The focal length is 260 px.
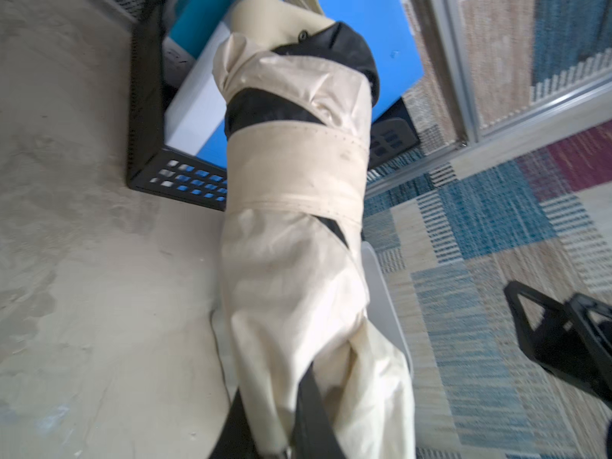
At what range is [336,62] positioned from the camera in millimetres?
102

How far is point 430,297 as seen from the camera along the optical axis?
795 mm

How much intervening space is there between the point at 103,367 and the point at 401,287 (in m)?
0.79

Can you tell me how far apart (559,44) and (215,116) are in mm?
716

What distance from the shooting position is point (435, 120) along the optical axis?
28.22 inches

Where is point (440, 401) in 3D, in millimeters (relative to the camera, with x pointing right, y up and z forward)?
(349, -422, 731)

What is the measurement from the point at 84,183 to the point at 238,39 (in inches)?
10.03

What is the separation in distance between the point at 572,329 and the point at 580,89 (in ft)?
2.14

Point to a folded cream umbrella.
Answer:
(292, 258)

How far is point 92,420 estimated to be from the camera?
8.05 inches

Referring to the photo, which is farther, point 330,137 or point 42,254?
point 42,254

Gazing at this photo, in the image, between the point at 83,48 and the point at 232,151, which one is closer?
the point at 232,151

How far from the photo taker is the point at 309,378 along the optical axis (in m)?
0.07

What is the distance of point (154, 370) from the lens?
10.04 inches

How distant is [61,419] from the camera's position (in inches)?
7.44

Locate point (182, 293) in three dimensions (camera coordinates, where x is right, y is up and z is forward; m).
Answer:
(-0.154, -0.074, 0.304)

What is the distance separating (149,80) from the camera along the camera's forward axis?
0.29 metres

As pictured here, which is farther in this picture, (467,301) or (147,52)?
(467,301)
